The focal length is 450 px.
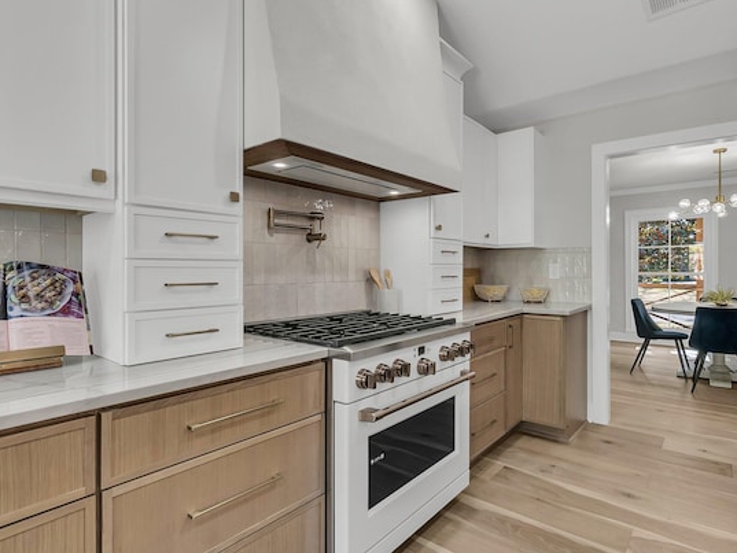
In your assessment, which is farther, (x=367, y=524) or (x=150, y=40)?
(x=367, y=524)

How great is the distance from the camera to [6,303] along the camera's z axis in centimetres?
131

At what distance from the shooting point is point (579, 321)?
3238 mm

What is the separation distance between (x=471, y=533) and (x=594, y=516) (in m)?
0.63

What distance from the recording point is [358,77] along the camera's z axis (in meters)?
1.83

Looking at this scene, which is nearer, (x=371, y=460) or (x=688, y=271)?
(x=371, y=460)

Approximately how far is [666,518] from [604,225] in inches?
78.2

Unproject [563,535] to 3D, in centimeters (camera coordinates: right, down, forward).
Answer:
(87, 115, 197)

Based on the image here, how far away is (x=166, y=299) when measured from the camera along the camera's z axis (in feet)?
4.68

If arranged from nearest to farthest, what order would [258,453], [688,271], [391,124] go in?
[258,453]
[391,124]
[688,271]

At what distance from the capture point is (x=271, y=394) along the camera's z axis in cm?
138

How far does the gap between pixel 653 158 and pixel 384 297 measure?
14.7 feet

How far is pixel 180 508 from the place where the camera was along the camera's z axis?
1.18 m

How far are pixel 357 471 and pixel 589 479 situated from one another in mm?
1622

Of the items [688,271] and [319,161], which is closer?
[319,161]

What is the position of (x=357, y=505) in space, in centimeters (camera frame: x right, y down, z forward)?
(-4, 81, 158)

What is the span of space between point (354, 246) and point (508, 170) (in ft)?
5.15

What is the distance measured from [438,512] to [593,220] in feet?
7.88

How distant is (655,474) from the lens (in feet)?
8.38

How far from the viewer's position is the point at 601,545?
6.25 feet

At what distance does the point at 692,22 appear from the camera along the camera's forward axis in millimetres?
2482

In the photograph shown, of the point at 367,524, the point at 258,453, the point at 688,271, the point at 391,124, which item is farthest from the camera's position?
the point at 688,271

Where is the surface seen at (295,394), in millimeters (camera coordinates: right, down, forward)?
(-236, 385, 1467)
